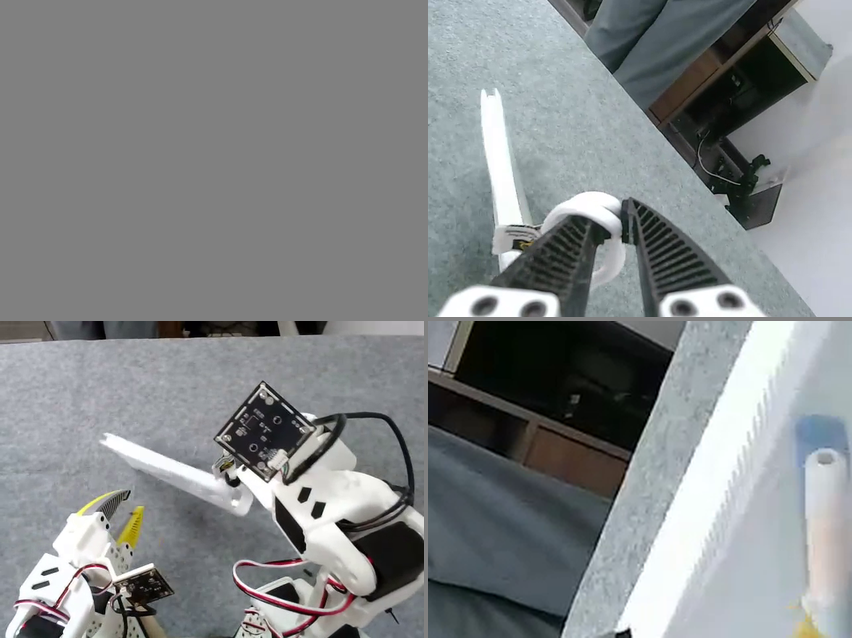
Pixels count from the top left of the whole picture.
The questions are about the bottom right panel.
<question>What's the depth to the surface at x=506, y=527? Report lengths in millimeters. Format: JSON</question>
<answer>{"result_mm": 946}</answer>
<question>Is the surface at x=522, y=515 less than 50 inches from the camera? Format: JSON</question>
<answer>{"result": true}</answer>
